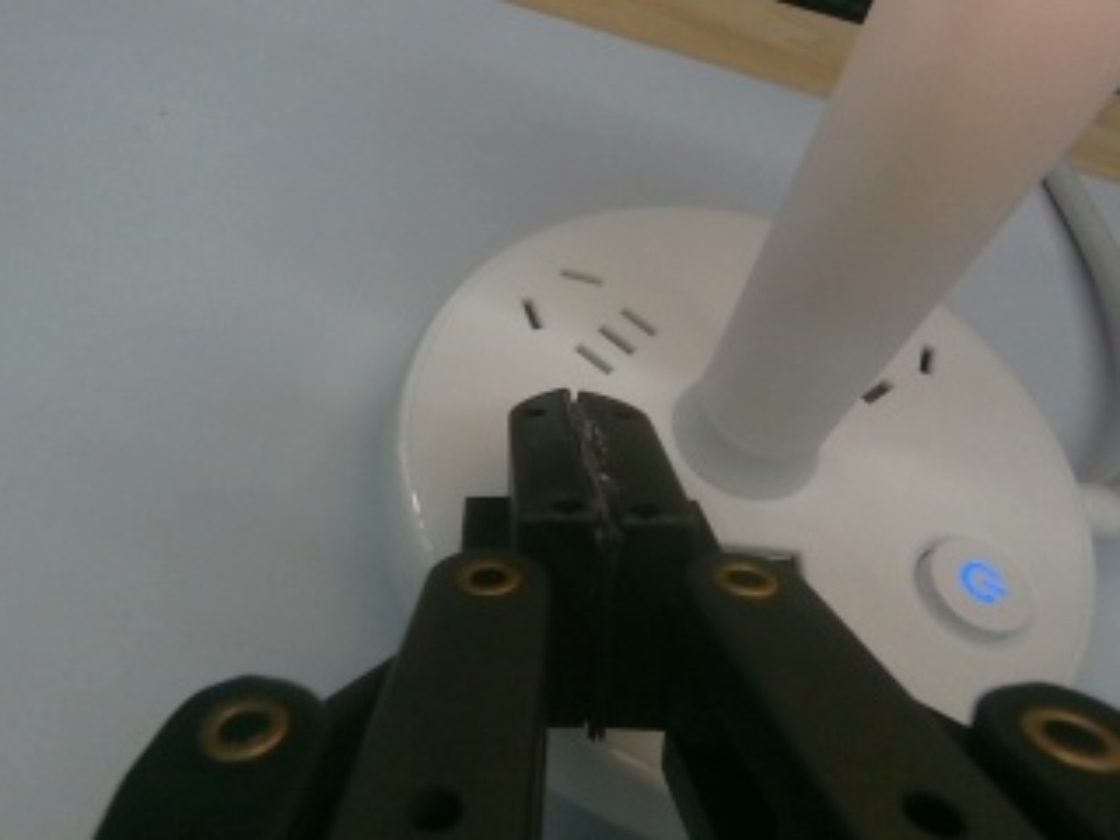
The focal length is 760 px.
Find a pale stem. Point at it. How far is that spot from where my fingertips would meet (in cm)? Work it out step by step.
Where the fingertips would meet: pixel (556, 463), depth ≈ 11.2 cm
Pale stem: pixel (890, 211), depth ≈ 7.8 cm
Ahead = object depth - fingertip depth = 7.8 - 11.2 = -3.4 cm
Right of the fingertips ≈ 3.2 cm
Down from the fingertips ≈ -2.8 cm
Total distance = √(ahead² + right² + down²) = √((-3.4)² + 3.2² + (-2.8)²) = 5.4 cm
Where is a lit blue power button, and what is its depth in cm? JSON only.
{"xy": [974, 582], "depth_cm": 11.3}
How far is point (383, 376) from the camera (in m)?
0.165
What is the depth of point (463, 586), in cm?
7.0
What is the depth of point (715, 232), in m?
0.155
